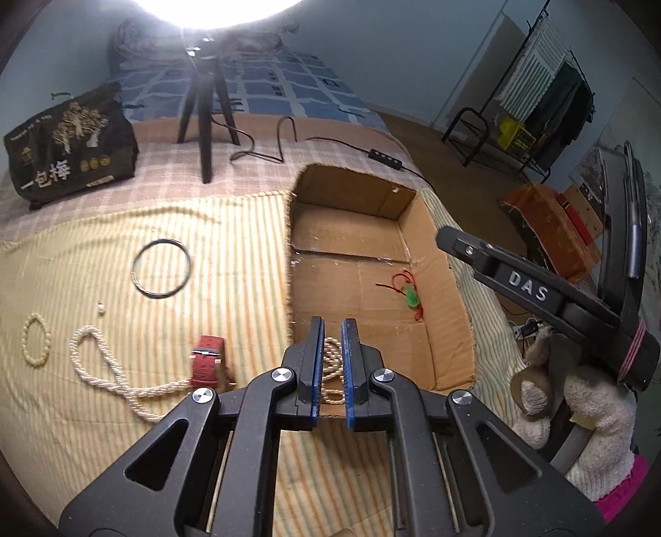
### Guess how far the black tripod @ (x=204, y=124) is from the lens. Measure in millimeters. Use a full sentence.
In camera coordinates, the black tripod @ (x=204, y=124) has a depth of 277 millimetres.

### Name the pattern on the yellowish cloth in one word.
Stripes

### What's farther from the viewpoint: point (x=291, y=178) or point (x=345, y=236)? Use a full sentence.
Comparing point (x=291, y=178) with point (x=345, y=236), the object at greater depth is point (x=291, y=178).

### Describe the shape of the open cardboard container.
Rectangular, with raised sides

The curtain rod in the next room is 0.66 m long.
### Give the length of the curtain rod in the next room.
The curtain rod in the next room is 0.66 m long.

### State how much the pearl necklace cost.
The photo can't show what the necklace cost, so I can't tell.

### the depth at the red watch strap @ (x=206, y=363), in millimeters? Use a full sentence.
The camera's distance to the red watch strap @ (x=206, y=363) comes out to 150 millimetres.

